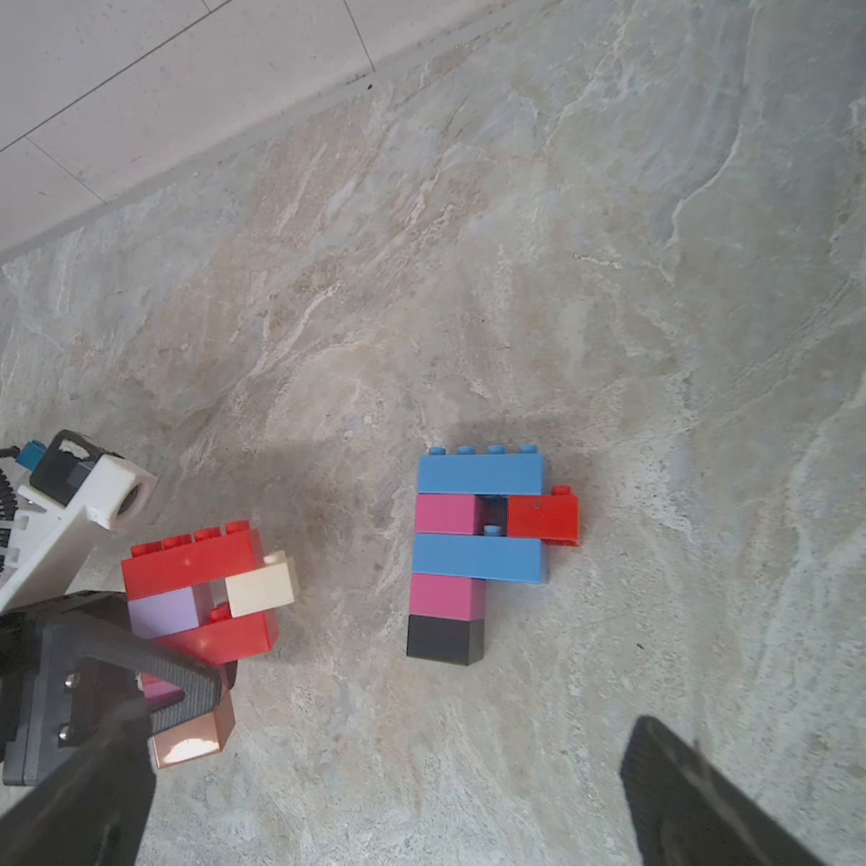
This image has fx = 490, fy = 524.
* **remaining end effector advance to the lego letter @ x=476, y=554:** 0.131 m
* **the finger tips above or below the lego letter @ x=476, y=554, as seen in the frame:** below
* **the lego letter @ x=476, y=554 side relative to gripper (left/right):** right
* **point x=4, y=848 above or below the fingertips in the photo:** below
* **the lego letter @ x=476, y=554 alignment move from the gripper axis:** 0.044 m right, 0.058 m down
